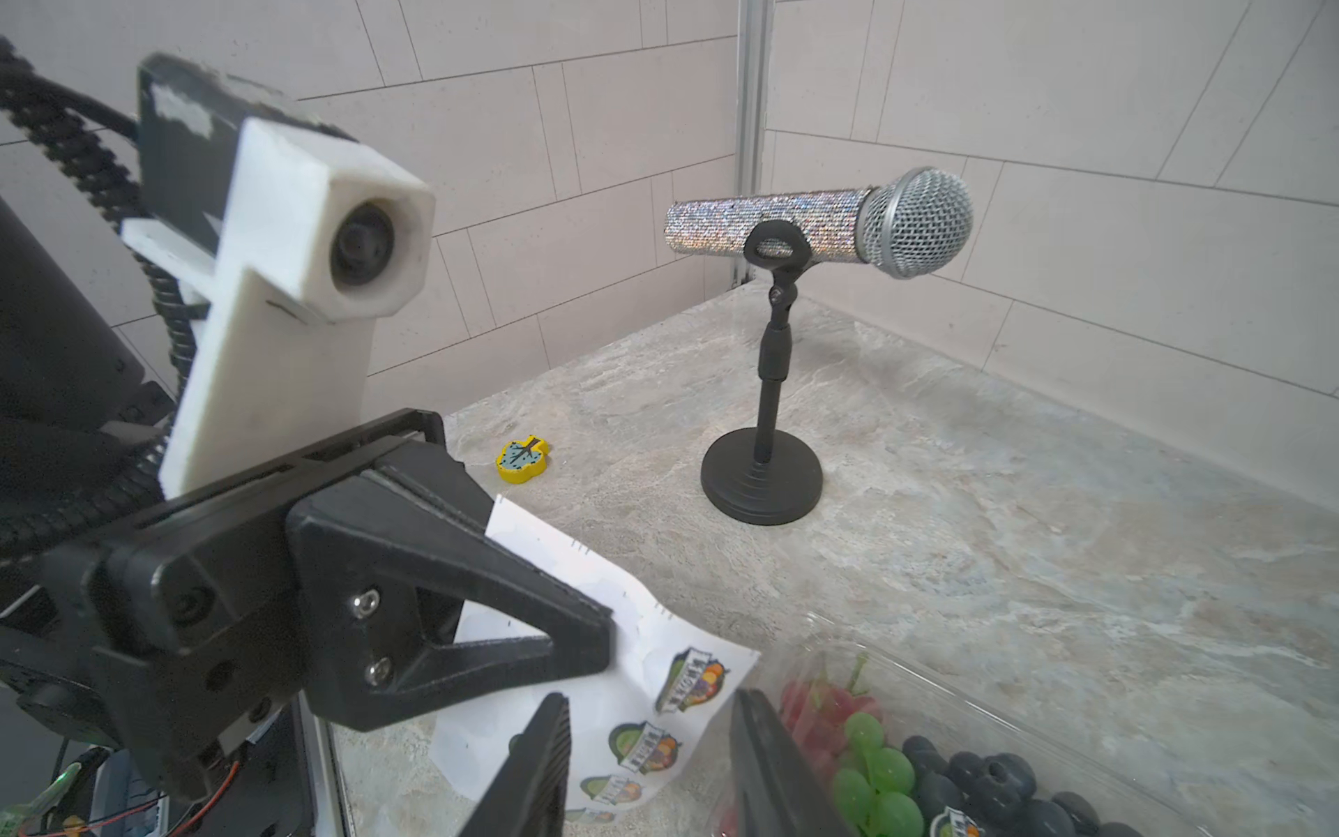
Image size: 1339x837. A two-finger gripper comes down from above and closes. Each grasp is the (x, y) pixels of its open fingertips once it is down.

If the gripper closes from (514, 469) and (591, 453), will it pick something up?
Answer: No

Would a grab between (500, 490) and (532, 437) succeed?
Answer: Yes

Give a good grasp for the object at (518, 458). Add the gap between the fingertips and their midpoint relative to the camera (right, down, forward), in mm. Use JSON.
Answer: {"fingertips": [[490, 476], [560, 450]], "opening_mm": 76, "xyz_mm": [-131, 18, 496]}

